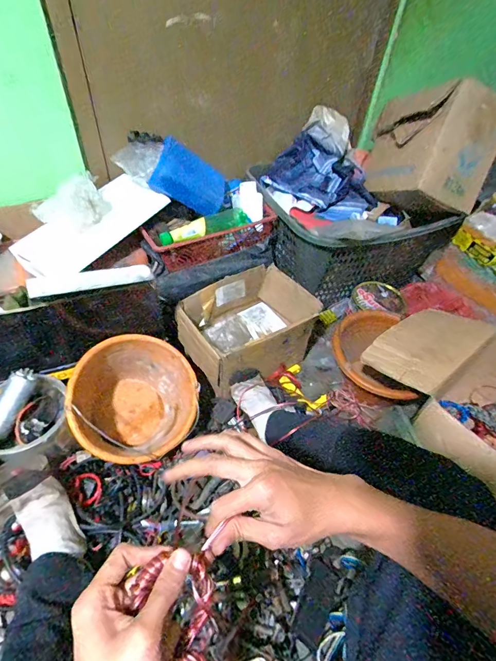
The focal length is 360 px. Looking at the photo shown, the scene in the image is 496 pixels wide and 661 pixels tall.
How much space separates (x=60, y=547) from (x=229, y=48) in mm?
1150

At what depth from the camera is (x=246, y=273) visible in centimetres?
93.7

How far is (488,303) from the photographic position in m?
1.049

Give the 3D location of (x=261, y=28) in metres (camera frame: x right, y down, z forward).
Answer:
(0.033, -0.742, 0.876)

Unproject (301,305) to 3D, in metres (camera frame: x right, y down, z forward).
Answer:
(0.138, -0.065, 0.924)

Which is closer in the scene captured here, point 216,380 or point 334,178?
point 216,380

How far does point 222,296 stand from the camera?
92.5cm

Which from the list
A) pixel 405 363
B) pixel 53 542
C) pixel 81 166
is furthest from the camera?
pixel 81 166

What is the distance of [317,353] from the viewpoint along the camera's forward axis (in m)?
1.031

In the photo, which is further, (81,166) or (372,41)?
(372,41)

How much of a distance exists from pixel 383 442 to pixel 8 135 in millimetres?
1035

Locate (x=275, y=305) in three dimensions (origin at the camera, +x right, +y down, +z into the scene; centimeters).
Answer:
(7.5, -6.9, 97.2)

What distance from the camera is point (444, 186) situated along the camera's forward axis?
931 mm

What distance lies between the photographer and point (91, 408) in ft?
2.644

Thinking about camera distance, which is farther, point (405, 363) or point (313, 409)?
point (313, 409)

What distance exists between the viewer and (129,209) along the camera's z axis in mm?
828

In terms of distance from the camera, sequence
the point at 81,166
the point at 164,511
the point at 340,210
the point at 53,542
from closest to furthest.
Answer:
the point at 53,542, the point at 164,511, the point at 81,166, the point at 340,210

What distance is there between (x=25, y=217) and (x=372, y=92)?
105.9cm

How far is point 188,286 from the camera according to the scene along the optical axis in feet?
2.980

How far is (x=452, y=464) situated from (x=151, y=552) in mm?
589

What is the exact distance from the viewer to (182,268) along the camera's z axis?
0.893 meters

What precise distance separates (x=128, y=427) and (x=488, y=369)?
87.4cm

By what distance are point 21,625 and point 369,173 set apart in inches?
50.37
